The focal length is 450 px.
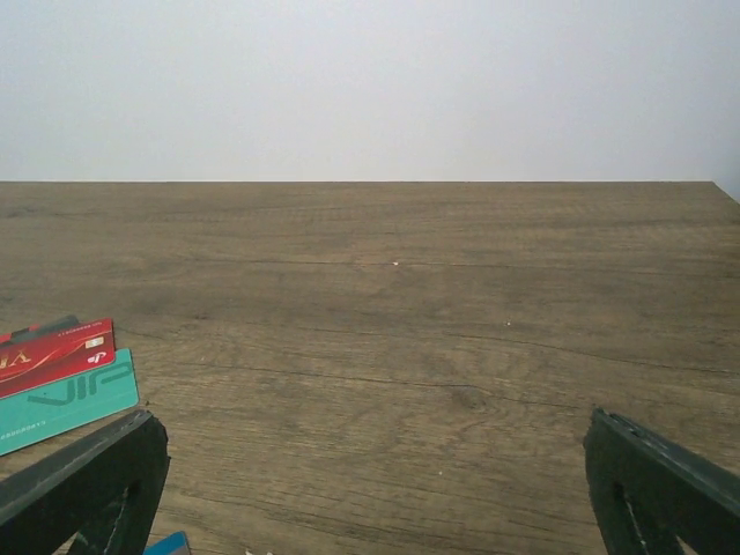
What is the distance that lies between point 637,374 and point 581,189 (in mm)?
260

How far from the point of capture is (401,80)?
0.445m

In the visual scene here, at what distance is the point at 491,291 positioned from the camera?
0.325m

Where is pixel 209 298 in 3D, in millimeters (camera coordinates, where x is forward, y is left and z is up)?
(337, 118, -16)

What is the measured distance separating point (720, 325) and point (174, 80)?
20.89 inches

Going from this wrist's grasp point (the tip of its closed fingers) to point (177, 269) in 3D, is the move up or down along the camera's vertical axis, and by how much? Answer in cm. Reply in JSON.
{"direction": "up", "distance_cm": 4.1}

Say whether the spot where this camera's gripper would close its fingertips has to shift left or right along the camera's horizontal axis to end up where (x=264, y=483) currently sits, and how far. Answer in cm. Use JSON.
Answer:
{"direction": "left", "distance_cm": 5.0}

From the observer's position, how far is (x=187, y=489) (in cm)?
21.1

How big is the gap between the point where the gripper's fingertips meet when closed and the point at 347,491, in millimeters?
129

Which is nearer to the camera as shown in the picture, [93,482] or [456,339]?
[93,482]

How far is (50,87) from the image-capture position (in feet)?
1.651

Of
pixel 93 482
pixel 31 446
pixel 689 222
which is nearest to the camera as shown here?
pixel 93 482

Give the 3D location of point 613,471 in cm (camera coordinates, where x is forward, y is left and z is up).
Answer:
(8.3, -4.6, -3.6)

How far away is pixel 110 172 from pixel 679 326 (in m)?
0.604

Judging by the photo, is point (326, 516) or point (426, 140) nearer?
point (326, 516)

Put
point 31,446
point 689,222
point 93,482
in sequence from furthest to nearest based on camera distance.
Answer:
1. point 689,222
2. point 31,446
3. point 93,482

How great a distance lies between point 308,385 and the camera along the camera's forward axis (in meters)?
0.261

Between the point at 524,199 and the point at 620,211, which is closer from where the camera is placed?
the point at 620,211

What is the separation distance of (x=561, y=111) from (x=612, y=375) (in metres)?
0.290

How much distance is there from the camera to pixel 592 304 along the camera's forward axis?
306mm

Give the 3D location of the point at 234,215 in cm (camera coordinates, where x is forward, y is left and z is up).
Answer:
(45.6, 13.5, 6.2)

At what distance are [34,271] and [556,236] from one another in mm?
451

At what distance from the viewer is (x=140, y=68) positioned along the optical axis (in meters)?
0.476

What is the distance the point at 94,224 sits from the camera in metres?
0.457

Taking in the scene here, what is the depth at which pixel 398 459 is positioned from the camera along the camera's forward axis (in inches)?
8.58

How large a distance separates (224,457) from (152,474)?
0.147 m

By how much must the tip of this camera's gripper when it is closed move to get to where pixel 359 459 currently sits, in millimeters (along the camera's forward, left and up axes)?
(124, 6, -54)
